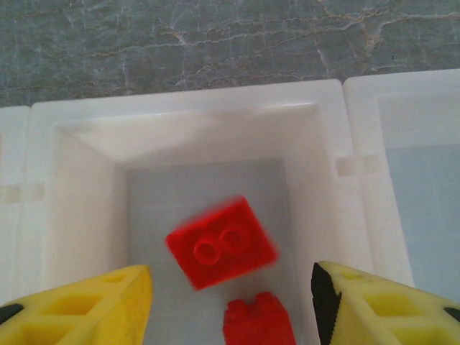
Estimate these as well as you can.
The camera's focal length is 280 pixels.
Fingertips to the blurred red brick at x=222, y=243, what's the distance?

1.4 inches

